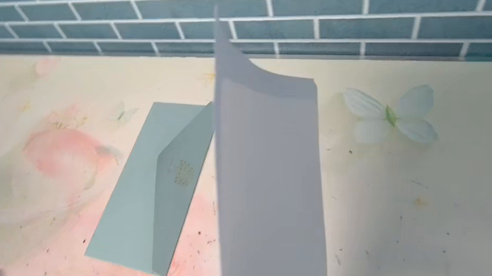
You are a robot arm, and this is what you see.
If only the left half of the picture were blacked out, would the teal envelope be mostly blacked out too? yes
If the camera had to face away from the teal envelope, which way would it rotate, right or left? right
